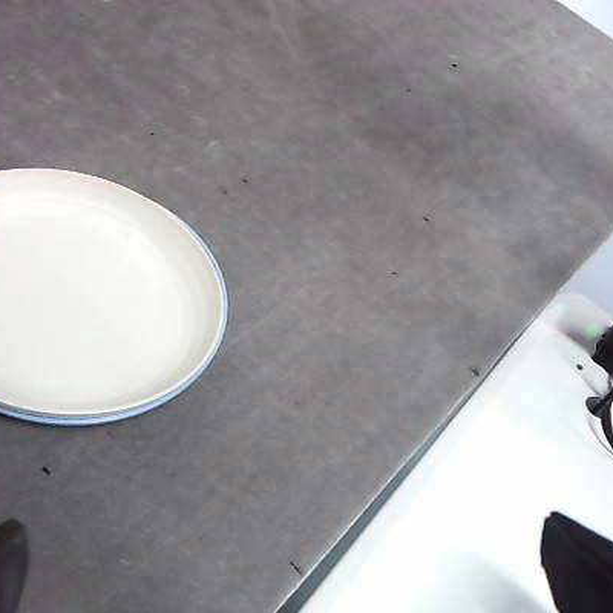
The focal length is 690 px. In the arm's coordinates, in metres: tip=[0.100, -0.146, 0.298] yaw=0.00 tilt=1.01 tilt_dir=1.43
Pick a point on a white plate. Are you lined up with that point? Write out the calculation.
White plate: pixel (54, 293)
Where the gripper would land if lowered vertically: below the picture
Error right in the picture ~ -0.107 m
Error up in the picture ~ 0.277 m
Picture right, in the arm's axes = (cos(yaw), sin(yaw)) = (cos(0.00), sin(0.00)) = (1.000, 0.000)
Picture up, in the arm's axes = (-sin(yaw), cos(yaw)) = (0.000, 1.000)
Move = error right * picture right + error up * picture up = -0.107 * (1.000, 0.000) + 0.277 * (0.000, 1.000) = (-0.107, 0.277) m
New position = tip + move = (0.100, -0.146) + (-0.107, 0.277) = (-0.007, 0.131) m
Distance to move = sqrt((-0.107)**2 + 0.277**2) = 0.297 m
Lined up (within 0.02 m)? 0.297 >= 0.02, so no
